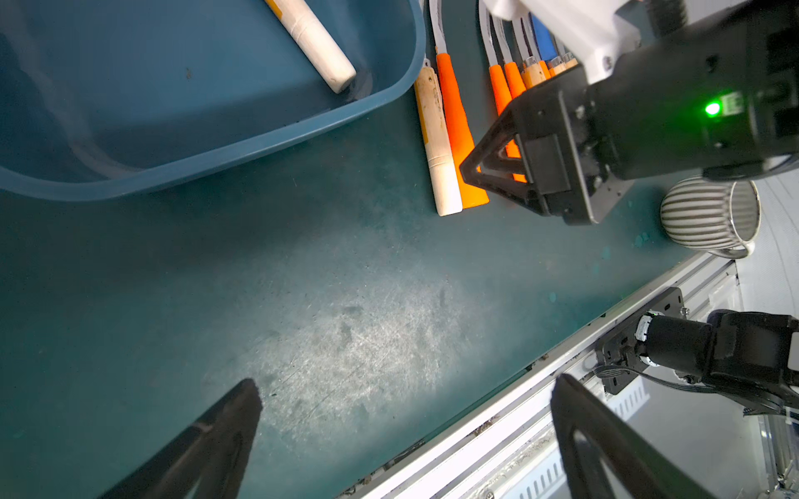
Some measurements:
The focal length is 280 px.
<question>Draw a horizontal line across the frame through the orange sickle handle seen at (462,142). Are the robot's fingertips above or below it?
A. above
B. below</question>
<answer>B</answer>
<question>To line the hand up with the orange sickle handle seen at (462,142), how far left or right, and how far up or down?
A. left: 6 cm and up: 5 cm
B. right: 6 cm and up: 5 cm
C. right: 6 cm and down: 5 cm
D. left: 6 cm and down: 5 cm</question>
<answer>B</answer>
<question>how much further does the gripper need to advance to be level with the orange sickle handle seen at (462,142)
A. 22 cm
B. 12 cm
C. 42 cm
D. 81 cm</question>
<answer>A</answer>
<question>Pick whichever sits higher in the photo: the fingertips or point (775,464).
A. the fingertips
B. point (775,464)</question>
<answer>A</answer>
